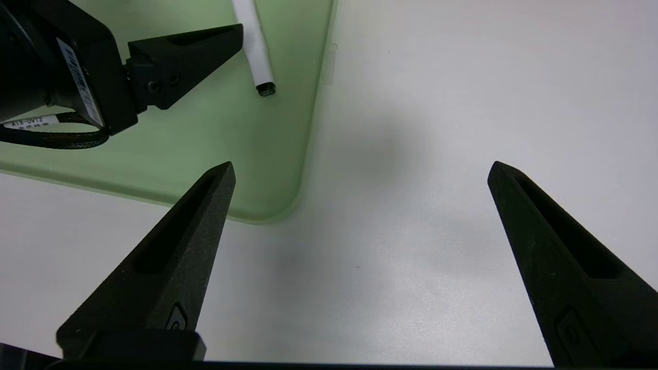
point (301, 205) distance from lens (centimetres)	25
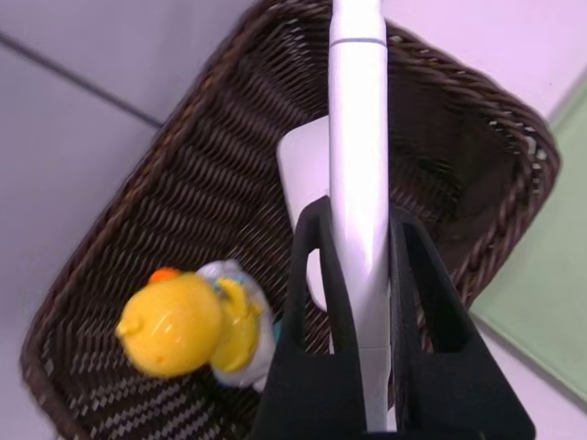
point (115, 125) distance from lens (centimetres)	26
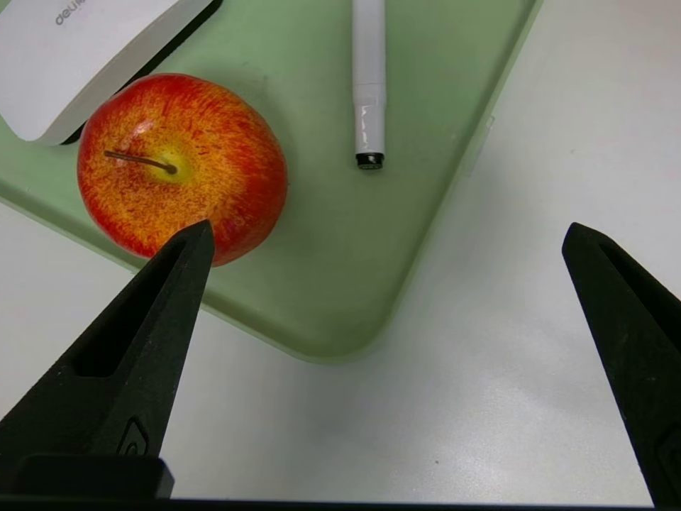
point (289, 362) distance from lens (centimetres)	23
